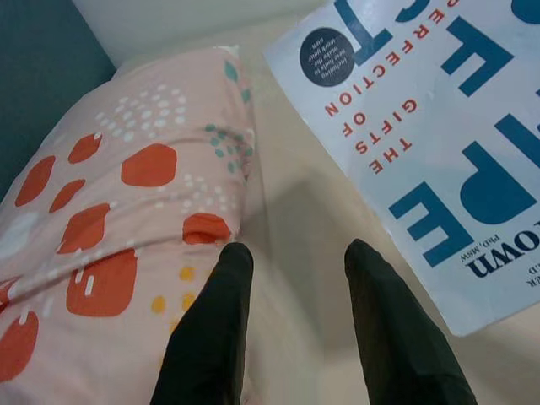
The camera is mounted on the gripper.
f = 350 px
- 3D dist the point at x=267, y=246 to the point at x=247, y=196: 95 millimeters
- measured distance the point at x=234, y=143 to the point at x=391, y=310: 421 millimeters
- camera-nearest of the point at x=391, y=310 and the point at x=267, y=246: The point at x=391, y=310
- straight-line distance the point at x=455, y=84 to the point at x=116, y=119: 406 millimeters
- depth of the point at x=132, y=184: 368 millimeters
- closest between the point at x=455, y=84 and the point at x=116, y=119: The point at x=455, y=84
